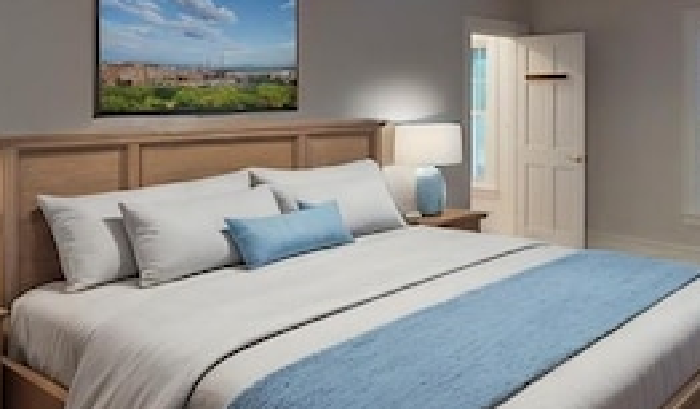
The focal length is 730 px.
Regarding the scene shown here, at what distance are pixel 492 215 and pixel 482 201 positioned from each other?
1.19ft

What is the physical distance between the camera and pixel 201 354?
2.21 m

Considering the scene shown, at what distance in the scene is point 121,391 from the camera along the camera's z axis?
2300mm

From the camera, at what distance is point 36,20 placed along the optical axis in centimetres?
346

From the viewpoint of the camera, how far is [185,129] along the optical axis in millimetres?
3954

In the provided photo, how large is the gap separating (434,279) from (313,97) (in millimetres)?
1945

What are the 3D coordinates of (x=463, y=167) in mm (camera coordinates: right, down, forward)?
(908, -299, 5607)

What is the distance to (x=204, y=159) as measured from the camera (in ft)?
13.1

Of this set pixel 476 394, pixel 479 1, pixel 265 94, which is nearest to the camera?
pixel 476 394

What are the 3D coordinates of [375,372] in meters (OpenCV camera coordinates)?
(0.08, 0.45, 2.01)

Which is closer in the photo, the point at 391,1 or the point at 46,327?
the point at 46,327

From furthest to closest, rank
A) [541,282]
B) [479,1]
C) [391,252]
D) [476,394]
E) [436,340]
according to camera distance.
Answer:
1. [479,1]
2. [391,252]
3. [541,282]
4. [436,340]
5. [476,394]

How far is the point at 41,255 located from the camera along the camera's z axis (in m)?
3.41

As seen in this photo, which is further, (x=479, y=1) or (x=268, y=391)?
(x=479, y=1)

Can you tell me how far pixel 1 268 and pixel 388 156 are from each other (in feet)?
8.09

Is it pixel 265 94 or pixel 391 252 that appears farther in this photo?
pixel 265 94

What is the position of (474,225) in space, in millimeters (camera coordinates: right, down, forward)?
(857, 137, 4861)

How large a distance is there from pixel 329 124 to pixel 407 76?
2.79 ft

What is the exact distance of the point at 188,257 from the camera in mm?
3138

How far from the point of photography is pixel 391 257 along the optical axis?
333 centimetres

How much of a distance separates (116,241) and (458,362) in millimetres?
1726

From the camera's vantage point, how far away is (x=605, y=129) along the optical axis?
5711mm

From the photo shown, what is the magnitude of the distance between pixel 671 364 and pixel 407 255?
1381 millimetres
